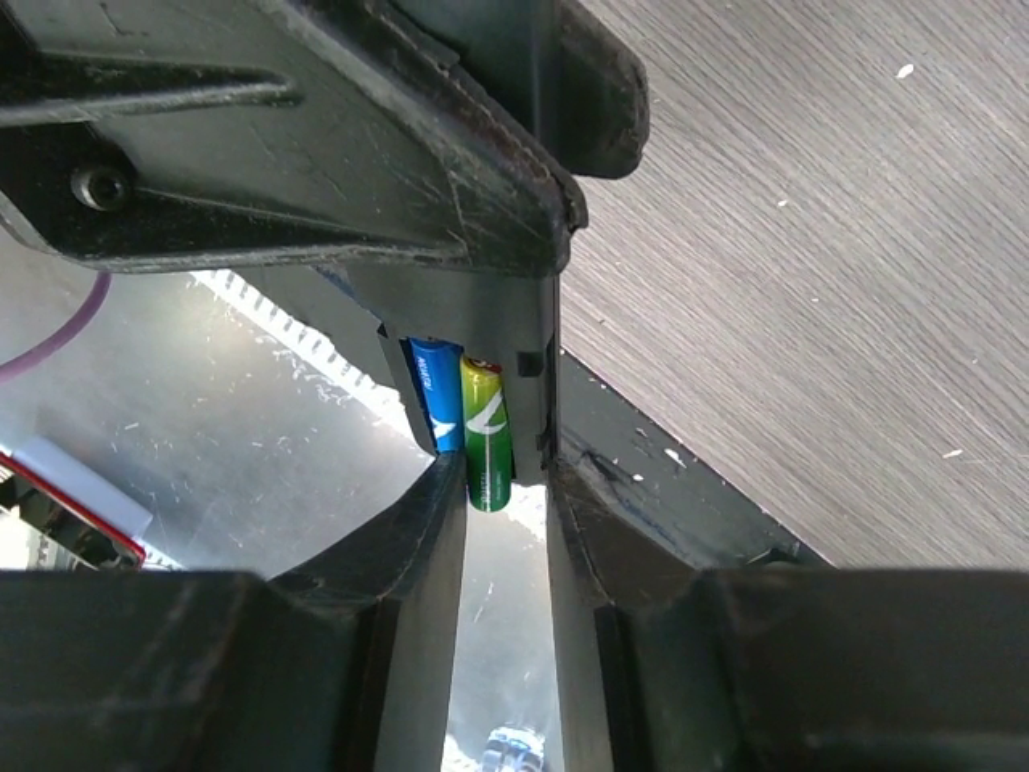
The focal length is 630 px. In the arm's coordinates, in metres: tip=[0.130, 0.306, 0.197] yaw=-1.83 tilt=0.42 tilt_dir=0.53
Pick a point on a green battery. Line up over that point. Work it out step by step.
Green battery: pixel (487, 433)
Where the gripper would land: (505, 461)
Error right in the picture ≈ 0.000 m
Error up in the picture ≈ 0.016 m
Picture right, in the arm's axes = (cos(yaw), sin(yaw)) = (cos(-1.83), sin(-1.83)) = (-0.256, -0.967)
Picture up, in the arm's axes = (-sin(yaw), cos(yaw)) = (0.967, -0.256)
Move = error right × picture right + error up × picture up = 0.000 × (-0.256, -0.967) + 0.016 × (0.967, -0.256) = (0.015, -0.004) m
New position = tip + move = (0.130, 0.306) + (0.015, -0.004) = (0.145, 0.302) m
Distance to move = √(0.015² + (-0.004)²) = 0.016 m
Lined up before moving (within 0.02 m)? 0.016 < 0.02, so yes
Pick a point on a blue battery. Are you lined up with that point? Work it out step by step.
Blue battery: pixel (438, 361)
Where the gripper would land: (505, 461)
Error right in the picture ≈ -0.009 m
Error up in the picture ≈ 0.035 m
Picture right, in the arm's axes = (cos(yaw), sin(yaw)) = (cos(-1.83), sin(-1.83)) = (-0.256, -0.967)
Picture up, in the arm's axes = (-sin(yaw), cos(yaw)) = (0.967, -0.256)
Move = error right × picture right + error up × picture up = -0.009 × (-0.256, -0.967) + 0.035 × (0.967, -0.256) = (0.036, 0.000) m
New position = tip + move = (0.130, 0.306) + (0.036, 0.000) = (0.166, 0.306) m
Distance to move = √(0.036² + 0.000²) = 0.036 m
Lined up (within 0.02 m)? 0.036 ≥ 0.02, so no
